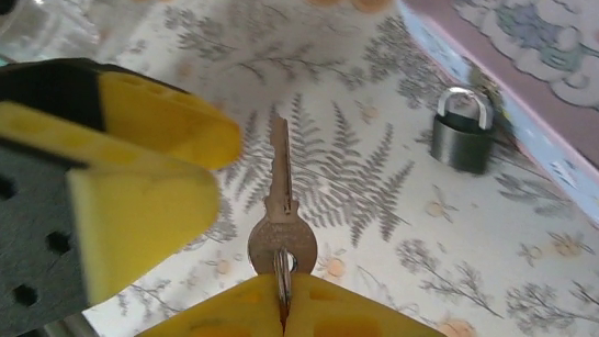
Between the key at (282, 228) and the padlock, the lens is nearest to the key.
The padlock is approximately 1.1 in in width.
